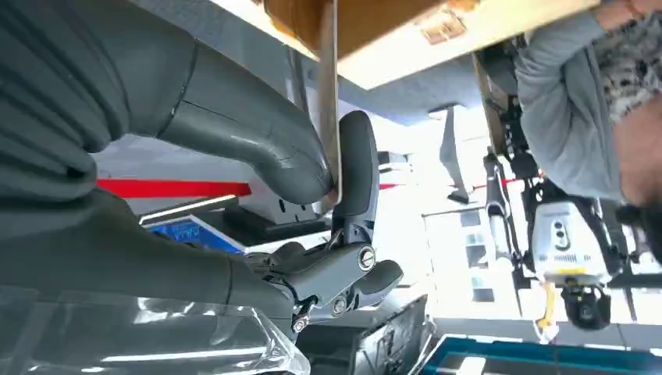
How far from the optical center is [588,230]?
1.498 m

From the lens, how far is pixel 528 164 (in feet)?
5.441

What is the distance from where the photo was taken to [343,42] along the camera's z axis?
0.240 m

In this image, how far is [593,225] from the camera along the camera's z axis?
1.504 metres

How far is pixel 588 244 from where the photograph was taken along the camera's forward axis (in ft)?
4.902

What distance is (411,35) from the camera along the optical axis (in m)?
0.504
